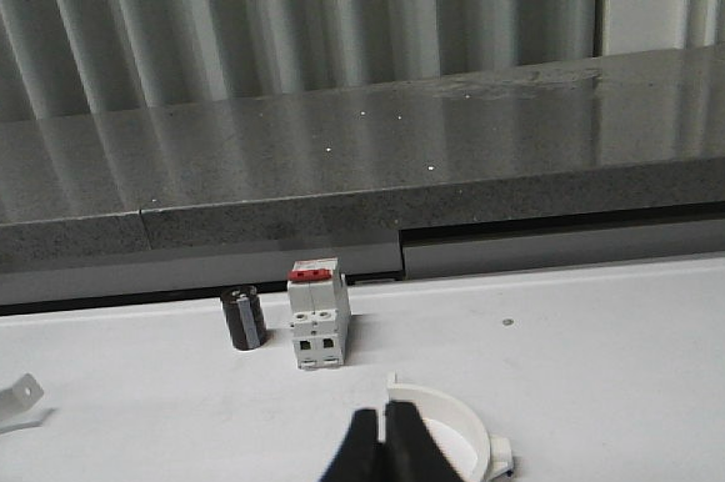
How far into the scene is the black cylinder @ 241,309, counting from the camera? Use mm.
About 494 mm
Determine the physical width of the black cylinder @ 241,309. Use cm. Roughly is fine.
About 3 cm
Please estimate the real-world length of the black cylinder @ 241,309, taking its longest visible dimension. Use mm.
About 52 mm
